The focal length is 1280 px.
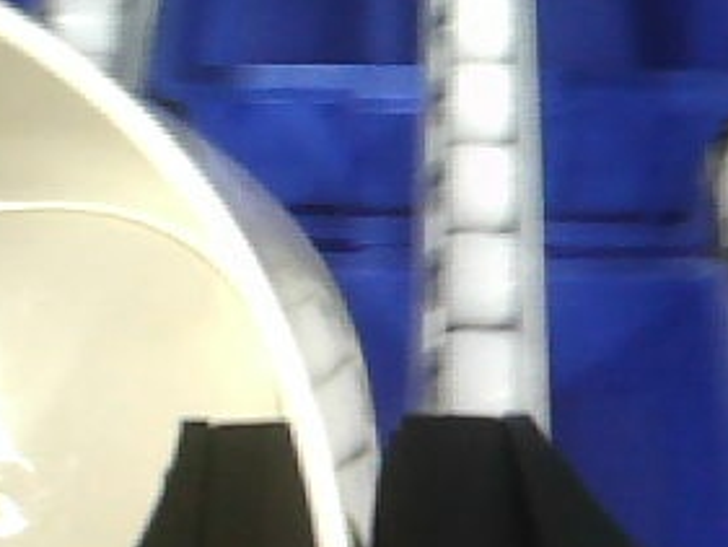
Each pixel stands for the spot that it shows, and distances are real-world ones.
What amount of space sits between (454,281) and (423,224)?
3.4 cm

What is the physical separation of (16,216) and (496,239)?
0.253 m

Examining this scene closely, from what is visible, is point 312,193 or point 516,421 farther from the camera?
point 312,193

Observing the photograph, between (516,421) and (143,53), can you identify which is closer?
(516,421)

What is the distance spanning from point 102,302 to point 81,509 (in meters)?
0.030

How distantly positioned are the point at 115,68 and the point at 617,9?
53.7 cm

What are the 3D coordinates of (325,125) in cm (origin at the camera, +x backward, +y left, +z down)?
(-75.8, 2.3, -8.8)

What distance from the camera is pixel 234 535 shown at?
0.098 m

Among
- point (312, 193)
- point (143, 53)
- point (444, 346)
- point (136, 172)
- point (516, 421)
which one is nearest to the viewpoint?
point (516, 421)

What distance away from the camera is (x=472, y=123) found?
1.435 ft

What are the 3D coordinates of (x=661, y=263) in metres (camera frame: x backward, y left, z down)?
(-0.826, -0.190, -0.007)

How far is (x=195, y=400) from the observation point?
0.184m

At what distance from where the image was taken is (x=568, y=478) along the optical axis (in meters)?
0.104

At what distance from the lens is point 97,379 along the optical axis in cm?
18.7

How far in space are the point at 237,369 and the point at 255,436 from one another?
0.236 ft

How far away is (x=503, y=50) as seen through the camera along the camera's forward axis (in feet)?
1.485

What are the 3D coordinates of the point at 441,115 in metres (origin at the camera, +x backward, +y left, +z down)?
(-0.447, -0.027, -0.055)

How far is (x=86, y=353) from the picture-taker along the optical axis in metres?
0.186

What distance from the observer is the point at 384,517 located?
0.104 meters

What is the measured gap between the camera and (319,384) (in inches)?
4.33

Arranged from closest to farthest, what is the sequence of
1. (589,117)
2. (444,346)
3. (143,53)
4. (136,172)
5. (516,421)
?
(516,421) → (136,172) → (444,346) → (143,53) → (589,117)

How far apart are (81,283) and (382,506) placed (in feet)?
0.296
